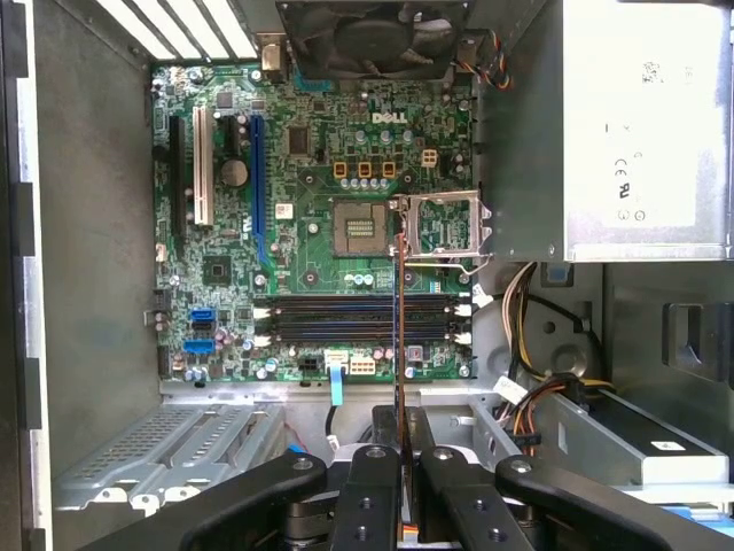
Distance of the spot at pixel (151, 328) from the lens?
Looks like 34.7 cm.
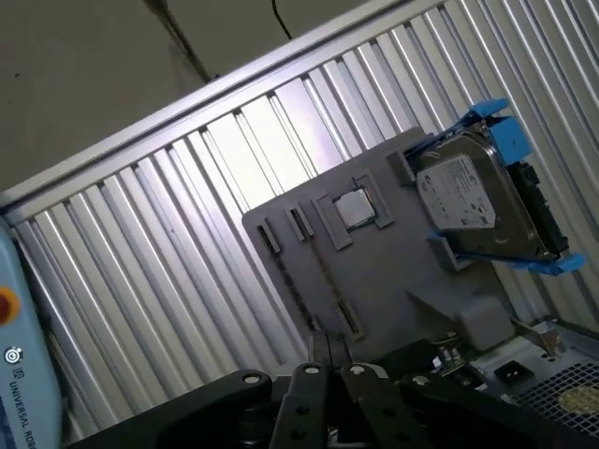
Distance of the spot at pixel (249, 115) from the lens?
Looks like 37.9 cm.
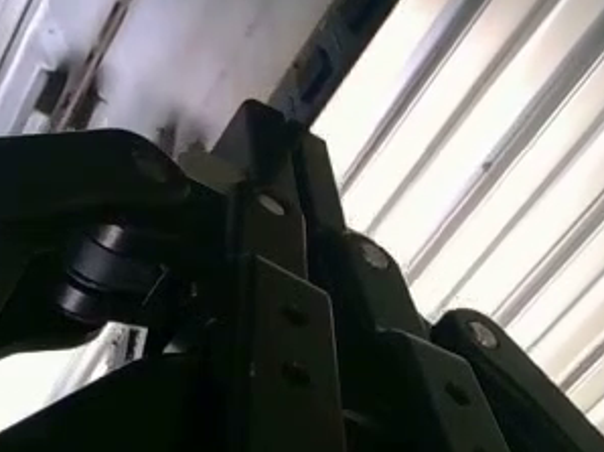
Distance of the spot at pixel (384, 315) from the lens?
Looks like 10.8 cm.
